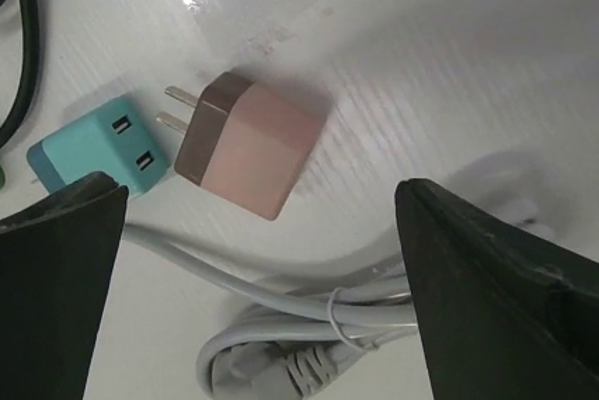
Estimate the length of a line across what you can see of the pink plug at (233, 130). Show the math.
Actual size: about 4.4 cm
Endpoints: (205, 189), (257, 83)
Size in pixels = sqrt((257 - 205)^2 + (189 - 83)^2) = 118 px
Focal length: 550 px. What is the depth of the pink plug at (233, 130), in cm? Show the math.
Distance from the camera = focal length * actual size / size in pixels = 550 * 4.4 / 118 = 20.5 cm
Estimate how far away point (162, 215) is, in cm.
25.4
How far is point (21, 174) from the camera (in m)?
0.273
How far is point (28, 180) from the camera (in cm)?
27.3
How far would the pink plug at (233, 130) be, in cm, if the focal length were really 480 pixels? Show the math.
Distance from the camera = focal length * actual size / size in pixels = 480 * 4.4 / 118 = 17.9 cm
